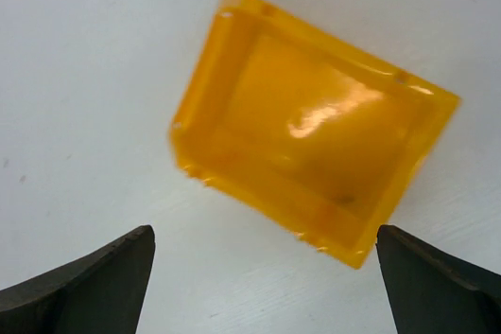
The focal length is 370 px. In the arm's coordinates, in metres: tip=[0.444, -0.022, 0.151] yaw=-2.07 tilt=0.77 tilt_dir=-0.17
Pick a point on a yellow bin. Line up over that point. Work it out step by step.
Yellow bin: at (294, 122)
Spot straight below the gripper: (328, 172)
Error right in the image ≈ -0.029 m
Error up in the image ≈ 0.040 m
Image right, in the arm's axes = (cos(yaw), sin(yaw)) = (cos(-2.07), sin(-2.07)) = (-0.479, -0.878)
Image up, in the arm's axes = (-sin(yaw), cos(yaw)) = (0.878, -0.479)
Move = error right * image right + error up * image up = -0.029 * (-0.479, -0.878) + 0.040 * (0.878, -0.479) = (0.049, 0.006) m
New position = tip + move = (0.444, -0.022) + (0.049, 0.006) = (0.493, -0.016) m
Length of the move = sqrt(0.049^2 + 0.006^2) = 0.049 m
Lined up to begin with (within 0.02 m)? 0.049 >= 0.02, so no
